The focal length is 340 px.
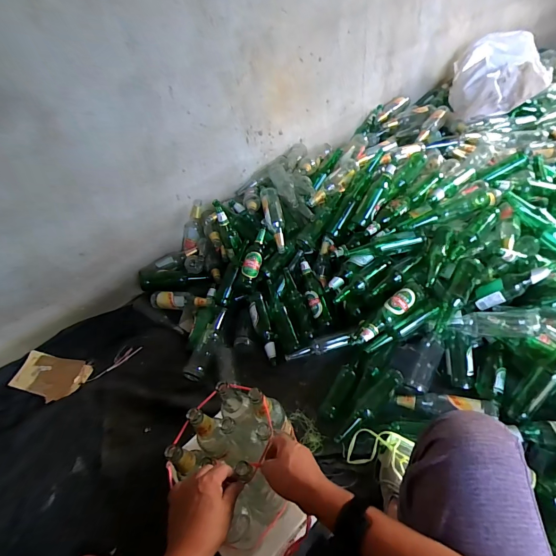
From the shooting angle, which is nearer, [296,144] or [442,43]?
[296,144]

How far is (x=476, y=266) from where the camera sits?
0.993 m

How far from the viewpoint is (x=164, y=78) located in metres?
1.058

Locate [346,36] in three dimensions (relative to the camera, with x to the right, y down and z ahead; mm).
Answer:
(274, -970, 1355)

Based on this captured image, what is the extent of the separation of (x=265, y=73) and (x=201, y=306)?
0.873 m

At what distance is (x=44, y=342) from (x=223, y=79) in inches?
41.64

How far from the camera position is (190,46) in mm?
1066

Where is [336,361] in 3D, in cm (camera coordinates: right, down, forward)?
(18.3, 26.1, 105.1)

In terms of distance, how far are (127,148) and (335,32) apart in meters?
0.919

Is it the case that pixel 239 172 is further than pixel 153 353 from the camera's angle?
Yes

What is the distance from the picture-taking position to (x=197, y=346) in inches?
42.75

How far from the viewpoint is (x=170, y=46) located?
1.037 m

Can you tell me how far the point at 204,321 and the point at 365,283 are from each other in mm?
544

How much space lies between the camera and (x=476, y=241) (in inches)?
41.62

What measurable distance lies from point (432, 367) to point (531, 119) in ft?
4.301

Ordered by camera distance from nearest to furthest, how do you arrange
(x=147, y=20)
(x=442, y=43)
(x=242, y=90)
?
(x=147, y=20) < (x=242, y=90) < (x=442, y=43)

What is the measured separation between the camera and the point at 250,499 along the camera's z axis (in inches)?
24.63

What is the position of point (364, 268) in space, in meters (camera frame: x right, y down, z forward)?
(0.280, -0.031, 1.092)

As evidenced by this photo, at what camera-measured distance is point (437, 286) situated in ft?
3.507

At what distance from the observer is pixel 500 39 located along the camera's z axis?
1.624 metres

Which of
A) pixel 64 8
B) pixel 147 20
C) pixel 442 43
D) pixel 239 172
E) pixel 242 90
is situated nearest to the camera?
pixel 64 8

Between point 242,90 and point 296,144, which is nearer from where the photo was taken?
point 242,90

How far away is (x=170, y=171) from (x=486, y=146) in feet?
3.916
